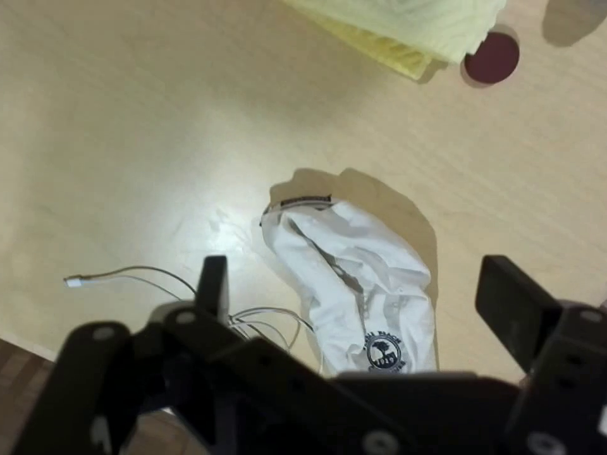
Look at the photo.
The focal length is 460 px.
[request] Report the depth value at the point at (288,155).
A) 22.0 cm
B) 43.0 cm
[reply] B) 43.0 cm
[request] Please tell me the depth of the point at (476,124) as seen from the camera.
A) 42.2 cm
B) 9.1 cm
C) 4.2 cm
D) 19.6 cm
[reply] A) 42.2 cm
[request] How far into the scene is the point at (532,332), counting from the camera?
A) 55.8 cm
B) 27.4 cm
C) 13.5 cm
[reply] C) 13.5 cm
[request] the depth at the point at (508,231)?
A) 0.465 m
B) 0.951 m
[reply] A) 0.465 m
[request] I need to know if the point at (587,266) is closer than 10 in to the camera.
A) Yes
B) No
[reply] B) No
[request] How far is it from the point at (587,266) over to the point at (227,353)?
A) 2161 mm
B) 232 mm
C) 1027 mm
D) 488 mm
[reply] D) 488 mm
